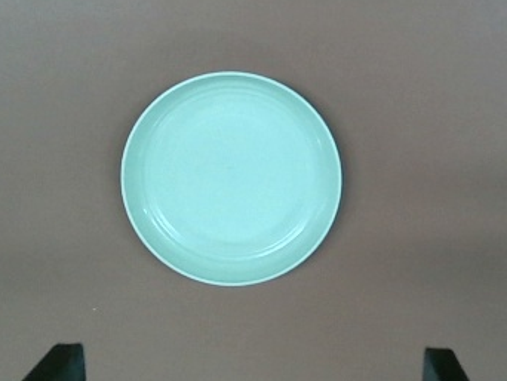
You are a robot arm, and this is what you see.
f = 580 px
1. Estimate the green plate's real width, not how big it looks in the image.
200 mm
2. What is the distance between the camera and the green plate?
537 mm
